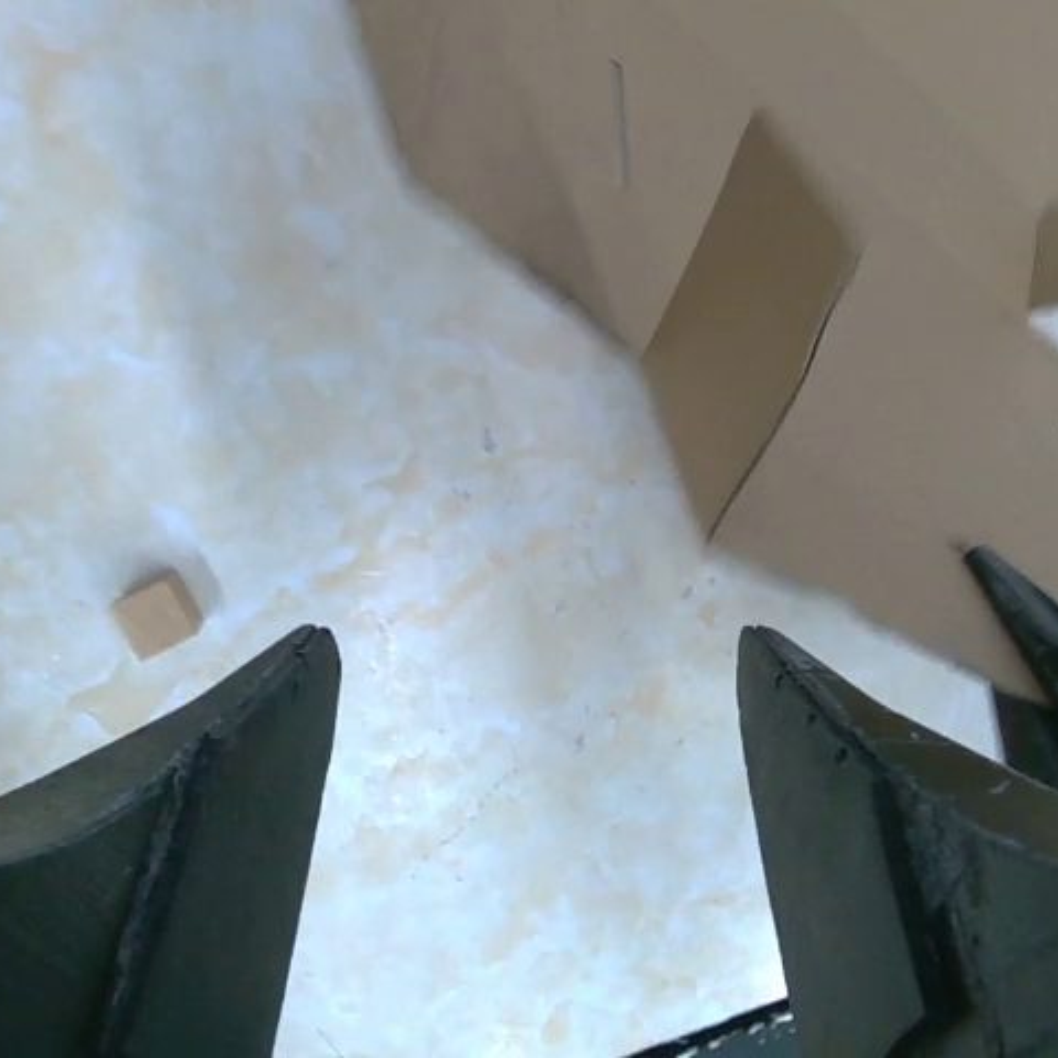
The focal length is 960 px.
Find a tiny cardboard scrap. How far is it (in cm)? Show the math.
Position in the image: (159, 616)
Edges: (123, 633), (191, 596)
Size in pixels = sqrt((191 - 123)^2 + (633 - 596)^2) = 77 px
True size: about 2.9 cm
Depth = focal length * true size / size in pixels = 960 * 2.9 / 77 = 36.2 cm
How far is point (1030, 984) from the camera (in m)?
0.061
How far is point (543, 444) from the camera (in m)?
0.419
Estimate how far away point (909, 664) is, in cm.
47.1
